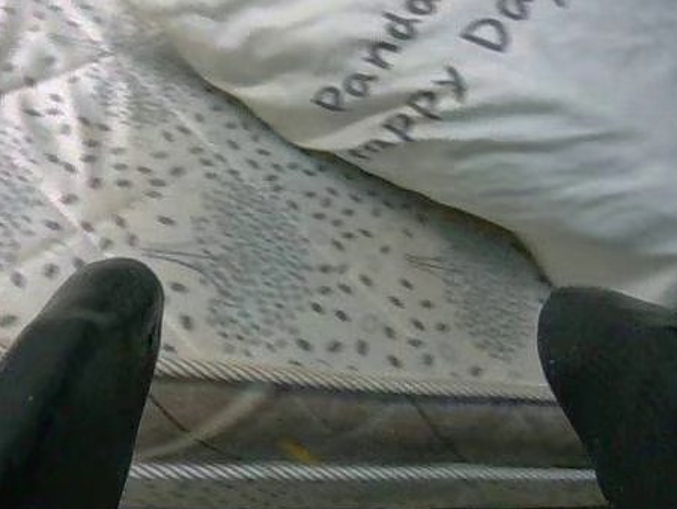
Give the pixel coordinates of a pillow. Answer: <491, 68>
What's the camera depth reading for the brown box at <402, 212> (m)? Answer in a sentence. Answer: I don't see the brown box anywhere in the frame.
